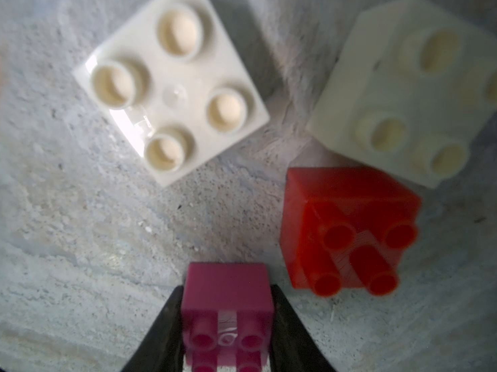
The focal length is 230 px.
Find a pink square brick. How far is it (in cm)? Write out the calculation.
Pixel: (228, 307)
Edge pixels: (182, 317), (273, 317)
Size in the image = 273 − 182 = 91 px
True size ≈ 3.0 cm
Depth = focal length × true size ÷ size in the image = 230 × 3.0 ÷ 91 = 7.6 cm
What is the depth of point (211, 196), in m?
0.080
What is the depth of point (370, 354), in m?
0.119
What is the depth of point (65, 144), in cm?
7.2
